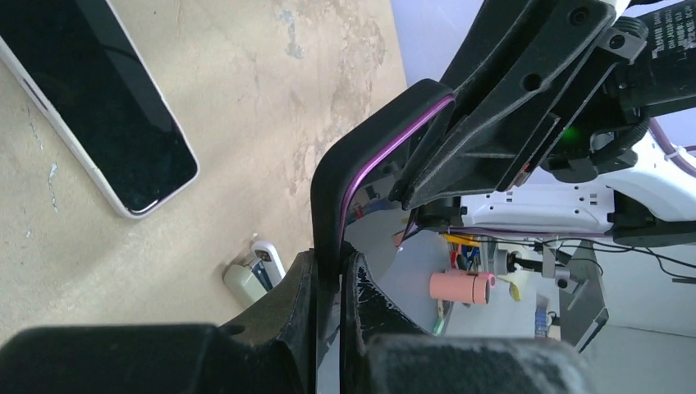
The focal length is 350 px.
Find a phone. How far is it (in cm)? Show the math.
Pixel: (68, 52)
Edges: (51, 124), (141, 58)
Apparent span = sqrt((141 - 51)^2 + (124 - 58)^2) = 112 px
Physical span: about 7.6 cm
Distance from the camera = focal length * physical span / apparent span = 350 * 7.6 / 112 = 23.8 cm
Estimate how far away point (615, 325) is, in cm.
301.8
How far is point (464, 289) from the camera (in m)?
0.840
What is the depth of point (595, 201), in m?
0.465
